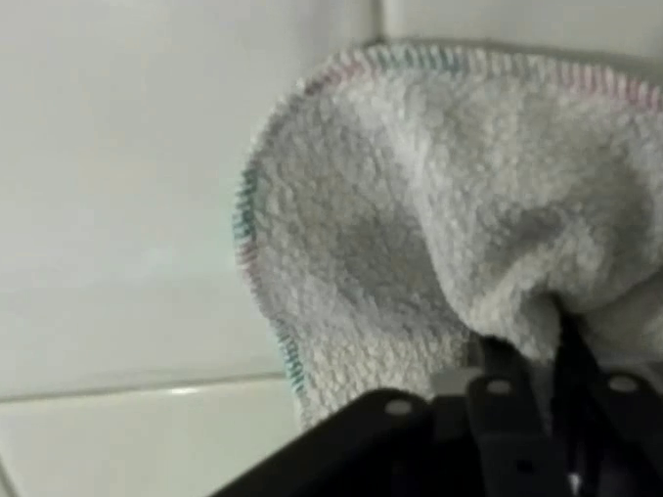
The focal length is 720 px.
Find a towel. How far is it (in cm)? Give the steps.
Location: (489, 192)
Endpoints: (523, 54), (544, 369)
Size in the image = √((544 - 523)² + (369 - 54)²) = 316 px
True size ≈ 6.2 cm
Depth = focal length × true size / size in the image = 720 × 6.2 / 316 = 14.1 cm
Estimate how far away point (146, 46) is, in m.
0.14
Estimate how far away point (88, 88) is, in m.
0.14
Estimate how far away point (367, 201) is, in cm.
14.8
